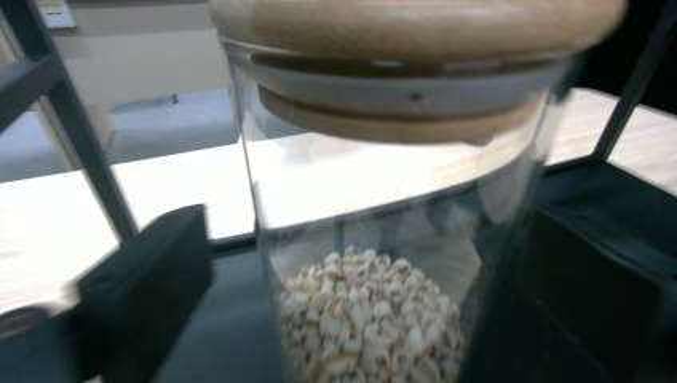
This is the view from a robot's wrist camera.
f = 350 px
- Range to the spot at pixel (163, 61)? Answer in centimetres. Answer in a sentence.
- In camera coordinates, the spot at pixel (163, 61) has a depth of 144.9 centimetres.
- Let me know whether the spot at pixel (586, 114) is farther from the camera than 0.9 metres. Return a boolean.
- False
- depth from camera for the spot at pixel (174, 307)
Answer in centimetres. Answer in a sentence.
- Looking through the camera, the spot at pixel (174, 307) is about 7.9 centimetres away.
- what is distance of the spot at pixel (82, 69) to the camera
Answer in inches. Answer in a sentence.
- Looking through the camera, the spot at pixel (82, 69) is about 54.2 inches away.
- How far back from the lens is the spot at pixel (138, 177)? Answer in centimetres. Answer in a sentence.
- From the viewpoint of this photo, the spot at pixel (138, 177) is 33.9 centimetres away.
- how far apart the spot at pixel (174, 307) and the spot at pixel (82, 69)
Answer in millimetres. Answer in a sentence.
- The distance of the spot at pixel (174, 307) from the spot at pixel (82, 69) is about 1713 millimetres.
